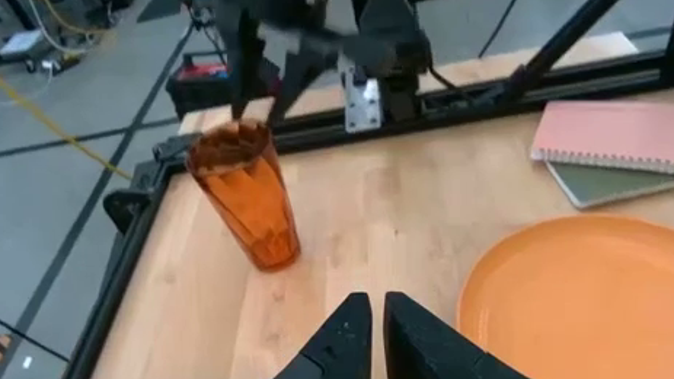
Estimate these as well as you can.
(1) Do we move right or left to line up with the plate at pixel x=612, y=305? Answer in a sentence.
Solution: To center on the plate, the arm must translate right.
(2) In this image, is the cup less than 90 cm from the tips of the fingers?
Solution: Yes
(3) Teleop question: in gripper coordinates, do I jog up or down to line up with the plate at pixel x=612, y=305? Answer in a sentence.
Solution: In the gripper frame, the vertical direction toward the plate at pixel x=612, y=305 is down.
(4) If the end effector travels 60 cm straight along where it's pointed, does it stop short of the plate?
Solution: No
